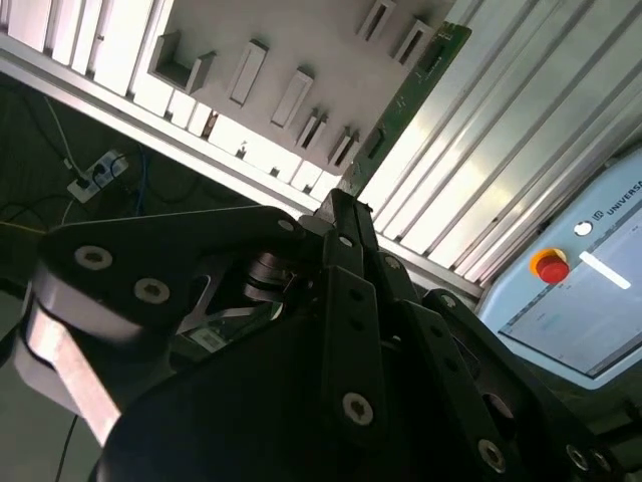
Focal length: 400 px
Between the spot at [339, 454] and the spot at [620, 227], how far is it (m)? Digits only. 0.46
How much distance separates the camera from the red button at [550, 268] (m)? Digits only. 0.41
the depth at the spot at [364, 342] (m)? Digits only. 0.08
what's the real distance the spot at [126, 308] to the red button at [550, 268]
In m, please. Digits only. 0.43
